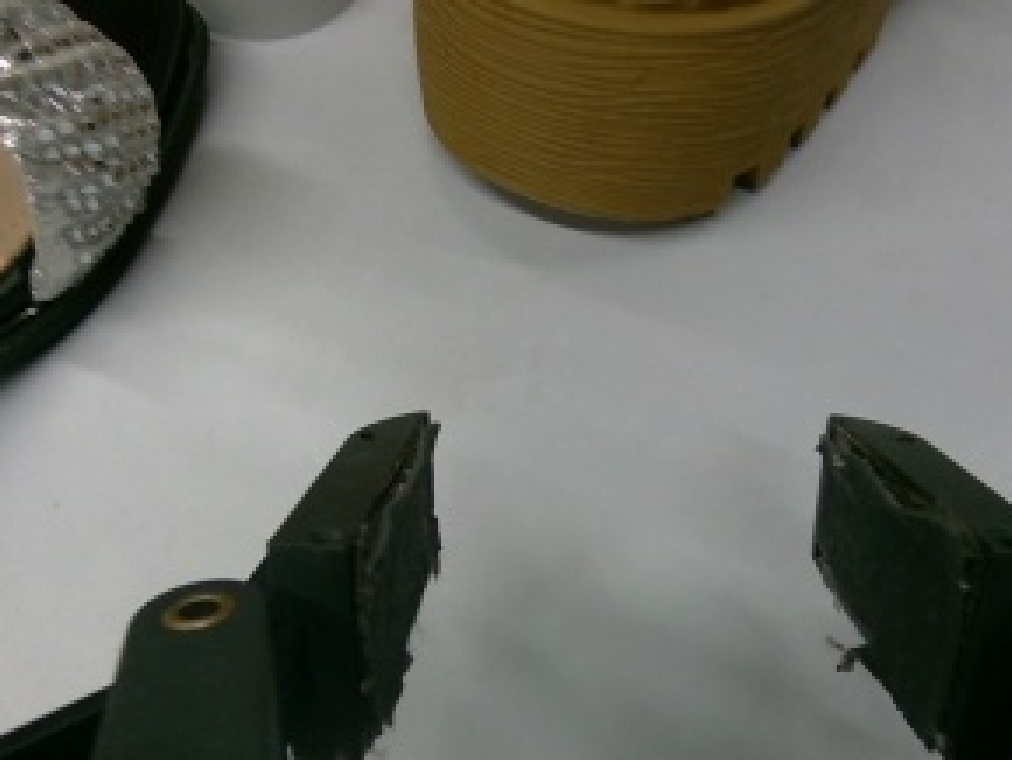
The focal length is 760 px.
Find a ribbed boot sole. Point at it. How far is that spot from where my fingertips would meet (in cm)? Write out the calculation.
Where the fingertips would meet: at (619, 464), depth ~ 11.2 cm
Ribbed boot sole: at (642, 92), depth ~ 13.3 cm
Ahead = object depth - fingertip depth = 13.3 - 11.2 = 2.1 cm
Right of the fingertips ~ 0.6 cm
Down from the fingertips ~ -6.4 cm
Total distance = sqrt(ahead**2 + right**2 + down**2) = sqrt(2.1**2 + 0.6**2 + (-6.4)**2) = 6.8 cm
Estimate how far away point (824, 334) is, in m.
0.147
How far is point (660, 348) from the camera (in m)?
0.146
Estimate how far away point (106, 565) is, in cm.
12.4
